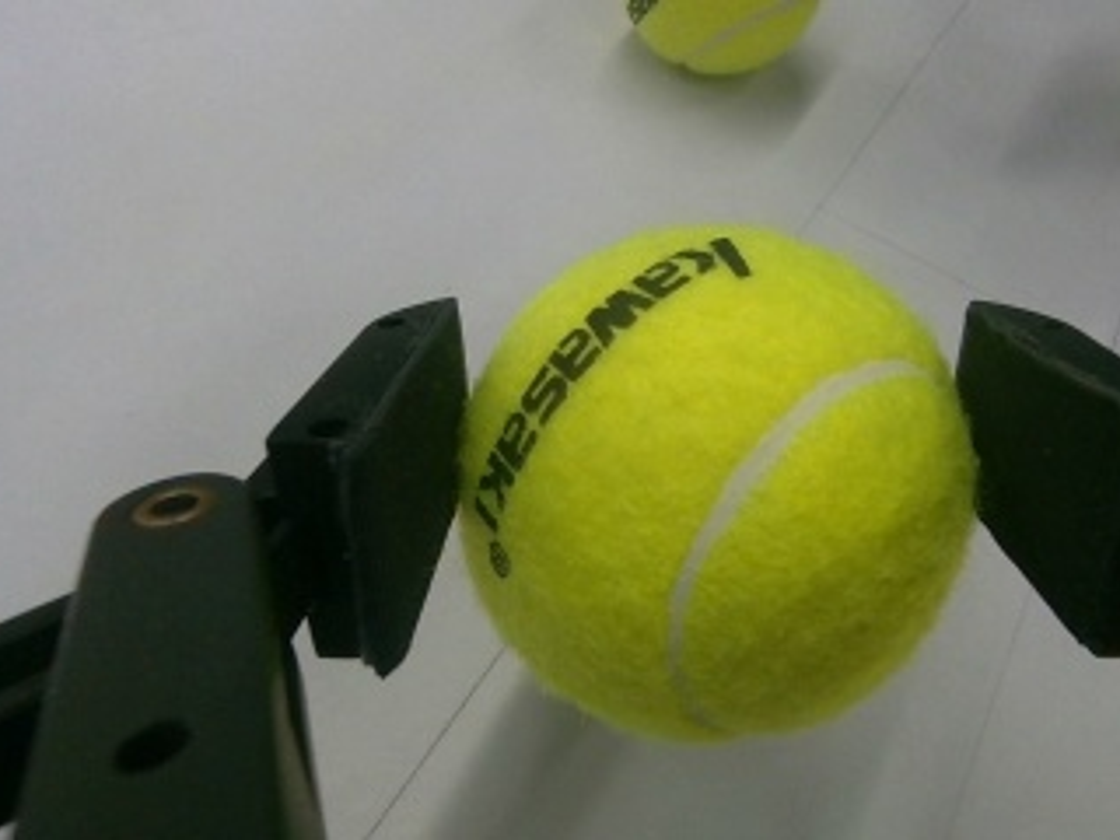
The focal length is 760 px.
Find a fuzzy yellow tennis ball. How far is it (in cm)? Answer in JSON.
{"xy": [722, 477], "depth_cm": 6.6}
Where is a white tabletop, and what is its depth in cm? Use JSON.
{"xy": [183, 194], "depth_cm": 20.3}
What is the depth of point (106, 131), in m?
0.212
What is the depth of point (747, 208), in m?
0.225
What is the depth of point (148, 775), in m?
0.046
